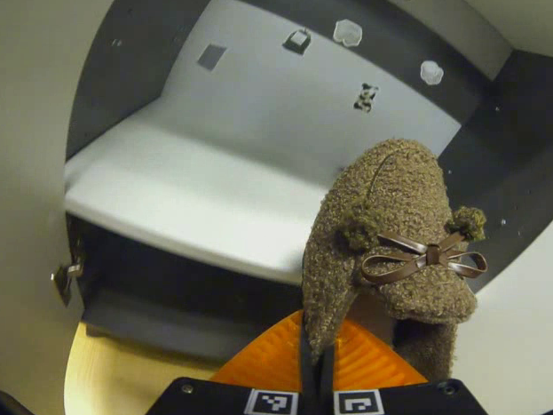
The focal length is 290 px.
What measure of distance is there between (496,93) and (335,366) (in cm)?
53.3

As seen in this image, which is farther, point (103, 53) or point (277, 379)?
point (103, 53)

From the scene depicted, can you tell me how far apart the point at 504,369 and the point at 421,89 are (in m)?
0.498

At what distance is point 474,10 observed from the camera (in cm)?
27.1

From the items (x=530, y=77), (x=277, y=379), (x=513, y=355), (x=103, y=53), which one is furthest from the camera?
(x=530, y=77)

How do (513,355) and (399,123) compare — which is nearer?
(513,355)

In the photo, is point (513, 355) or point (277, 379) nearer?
point (277, 379)

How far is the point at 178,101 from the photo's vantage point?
15.31 inches

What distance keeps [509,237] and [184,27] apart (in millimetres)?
529

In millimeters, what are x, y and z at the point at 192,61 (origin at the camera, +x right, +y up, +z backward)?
(-132, 236, -353)

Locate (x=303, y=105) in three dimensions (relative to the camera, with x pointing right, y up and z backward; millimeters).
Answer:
(37, 176, -406)

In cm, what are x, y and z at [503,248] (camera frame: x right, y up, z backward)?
(29.6, -6.8, -28.5)

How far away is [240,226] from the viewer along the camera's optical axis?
0.252m

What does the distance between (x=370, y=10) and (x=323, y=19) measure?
74 mm

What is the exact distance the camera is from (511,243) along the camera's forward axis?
275 millimetres

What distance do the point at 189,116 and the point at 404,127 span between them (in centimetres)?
34.7

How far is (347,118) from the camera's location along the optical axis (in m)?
0.422

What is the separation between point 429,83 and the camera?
0.376m

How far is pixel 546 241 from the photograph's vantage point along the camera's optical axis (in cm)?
22.3

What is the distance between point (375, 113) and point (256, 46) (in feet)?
0.729

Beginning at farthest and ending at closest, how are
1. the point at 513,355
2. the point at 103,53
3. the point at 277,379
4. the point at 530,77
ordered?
1. the point at 530,77
2. the point at 513,355
3. the point at 103,53
4. the point at 277,379

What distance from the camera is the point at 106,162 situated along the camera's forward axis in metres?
0.217

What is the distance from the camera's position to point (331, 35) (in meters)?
0.332
